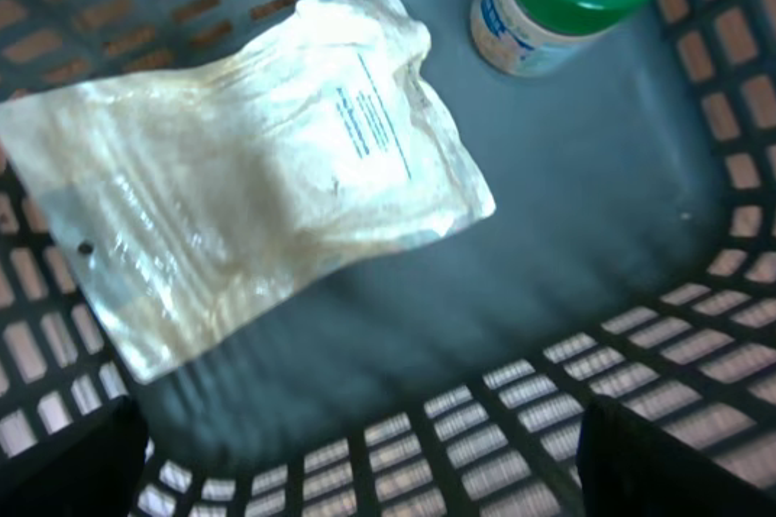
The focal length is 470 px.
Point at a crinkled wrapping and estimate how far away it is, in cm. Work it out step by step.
Position in the image: (264, 167)
Opposite edges: (62, 249), (417, 75)
Size in the image = sqrt((417 - 62)^2 + (249 - 75)^2) = 395 px
Physical size: about 21.0 cm
Distance from the camera = focal length * physical size / size in the image = 470 * 21.0 / 395 = 25.0 cm
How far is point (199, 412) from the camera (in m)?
0.274
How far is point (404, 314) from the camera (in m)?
0.277
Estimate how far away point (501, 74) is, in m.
0.275
